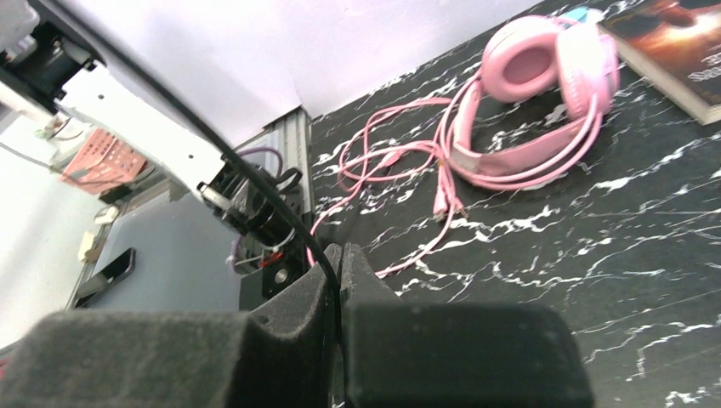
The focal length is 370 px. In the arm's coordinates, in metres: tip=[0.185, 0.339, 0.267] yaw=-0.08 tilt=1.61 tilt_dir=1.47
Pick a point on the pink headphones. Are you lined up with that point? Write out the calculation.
Pink headphones: at (539, 54)
Going straight down, the gripper lands at: (479, 403)
Error right in the image ≈ 0.170 m
Error up in the image ≈ 0.345 m
Image right, in the arm's axes = (cos(yaw), sin(yaw)) = (cos(-0.08), sin(-0.08)) = (0.997, -0.080)
Image up, in the arm's axes = (-sin(yaw), cos(yaw)) = (0.080, 0.997)
Move = error right × image right + error up × image up = 0.170 × (0.997, -0.080) + 0.345 × (0.080, 0.997) = (0.197, 0.330) m
New position = tip + move = (0.185, 0.339) + (0.197, 0.330) = (0.382, 0.669) m
Distance to move = √(0.197² + 0.330²) = 0.384 m
Lined up (within 0.02 m)? 0.384 ≥ 0.02, so no
